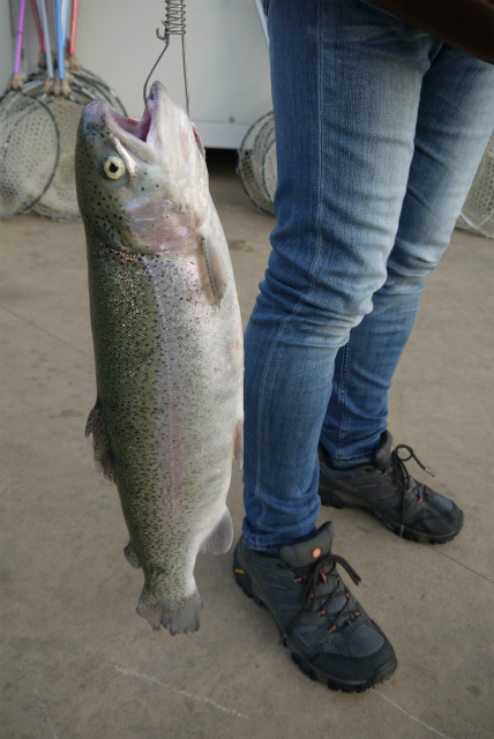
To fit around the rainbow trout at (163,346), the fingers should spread 0.15 m.
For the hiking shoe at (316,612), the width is 0.13 m.
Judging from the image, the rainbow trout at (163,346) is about 0.58 m long.
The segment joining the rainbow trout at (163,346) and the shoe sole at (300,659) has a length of 0.49 m.
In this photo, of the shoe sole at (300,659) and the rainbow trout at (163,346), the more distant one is the shoe sole.
